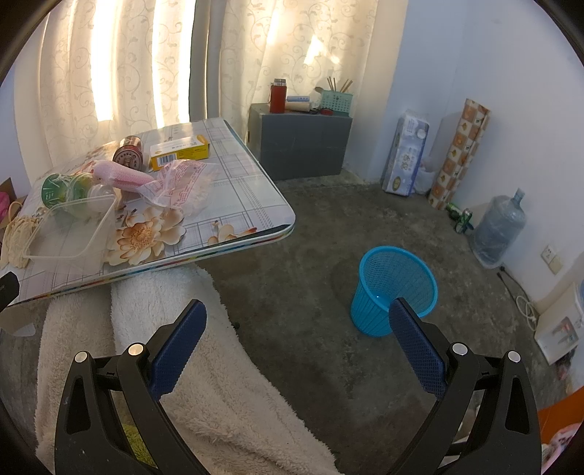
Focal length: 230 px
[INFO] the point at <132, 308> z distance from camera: 16.5 centimetres
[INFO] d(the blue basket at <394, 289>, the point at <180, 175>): 62.8 centimetres
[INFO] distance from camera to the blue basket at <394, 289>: 63.1 centimetres
